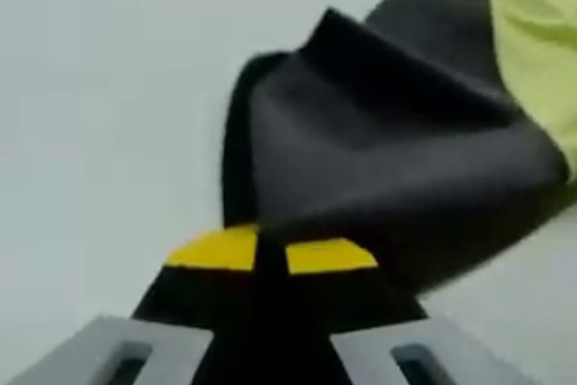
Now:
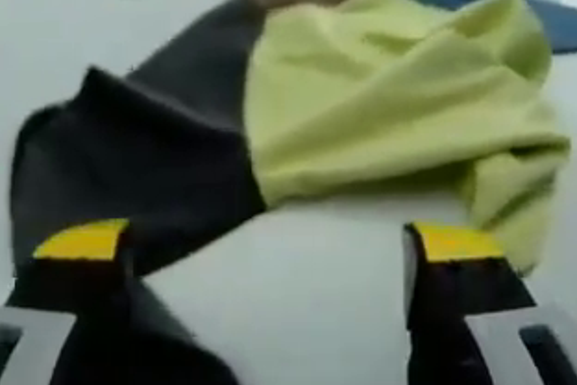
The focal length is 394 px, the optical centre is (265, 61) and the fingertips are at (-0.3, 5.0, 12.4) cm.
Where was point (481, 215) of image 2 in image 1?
out of view
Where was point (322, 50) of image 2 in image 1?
[559, 21]
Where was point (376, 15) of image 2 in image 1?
out of view
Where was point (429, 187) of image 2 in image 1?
out of view
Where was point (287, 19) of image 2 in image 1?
out of view
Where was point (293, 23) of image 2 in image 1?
out of view
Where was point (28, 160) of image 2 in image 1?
[258, 111]
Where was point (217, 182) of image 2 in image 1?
[503, 156]
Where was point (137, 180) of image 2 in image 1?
[406, 148]
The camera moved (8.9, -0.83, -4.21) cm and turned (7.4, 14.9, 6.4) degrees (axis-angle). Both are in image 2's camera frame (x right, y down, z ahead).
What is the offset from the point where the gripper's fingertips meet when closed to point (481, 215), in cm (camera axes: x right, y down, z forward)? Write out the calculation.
In image 1: out of view, so can't triangulate
Depth by eye: about 16.8 cm
Right of the camera: about 11.0 cm
Down from the camera: about 7.9 cm
Offset = (right, down, depth) - fingertips = (11.0, 7.9, 16.8) - (-0.3, 5.0, 12.4) = (11.3, 2.9, 4.4) cm
Between the fingers? no
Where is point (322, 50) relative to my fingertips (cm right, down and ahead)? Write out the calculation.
In image 1: (559, 21)
Lens distortion: too large to triangulate
Depth by eye: about 29.0 cm
Right of the camera = (x - centre x) * depth / focal length = (322 - 265) * 29.0 / 394 = 4.2 cm
Down from the camera = (y - centre y) * depth / focal length = (50 - 61) * 29.0 / 394 = -0.8 cm
Offset = (right, down, depth) - fingertips = (4.2, -0.8, 29.0) - (-0.3, 5.0, 12.4) = (4.5, -5.8, 16.6) cm
Between the fingers? no
